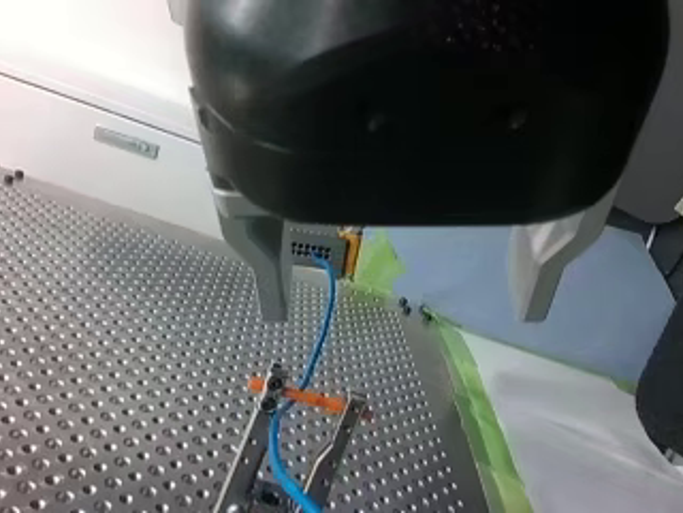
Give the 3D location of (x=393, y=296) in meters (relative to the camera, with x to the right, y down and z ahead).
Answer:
(0.072, 0.054, 0.886)

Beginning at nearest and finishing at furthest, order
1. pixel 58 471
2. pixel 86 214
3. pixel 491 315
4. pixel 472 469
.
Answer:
1. pixel 58 471
2. pixel 472 469
3. pixel 86 214
4. pixel 491 315

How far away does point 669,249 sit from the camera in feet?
4.053

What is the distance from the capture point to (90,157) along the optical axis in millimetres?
1249

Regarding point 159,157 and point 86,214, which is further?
point 159,157

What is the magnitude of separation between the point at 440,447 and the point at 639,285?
800 mm

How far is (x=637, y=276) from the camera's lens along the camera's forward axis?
1.200 meters

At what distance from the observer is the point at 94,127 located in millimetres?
1251

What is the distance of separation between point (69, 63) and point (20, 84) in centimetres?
9.7

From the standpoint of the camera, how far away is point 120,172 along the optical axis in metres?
1.253

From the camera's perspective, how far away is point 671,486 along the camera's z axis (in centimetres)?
68.2

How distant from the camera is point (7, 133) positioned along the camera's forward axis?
48.37 inches

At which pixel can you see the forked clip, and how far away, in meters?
(250, 460), 0.196 meters

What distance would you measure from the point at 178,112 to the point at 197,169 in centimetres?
11.8

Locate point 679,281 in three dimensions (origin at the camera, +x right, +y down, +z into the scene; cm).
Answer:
(62.4, 4.5, 118.9)

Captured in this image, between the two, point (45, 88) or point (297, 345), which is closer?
point (297, 345)

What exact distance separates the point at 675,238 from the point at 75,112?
1161mm

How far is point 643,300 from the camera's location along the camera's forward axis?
1.137 meters
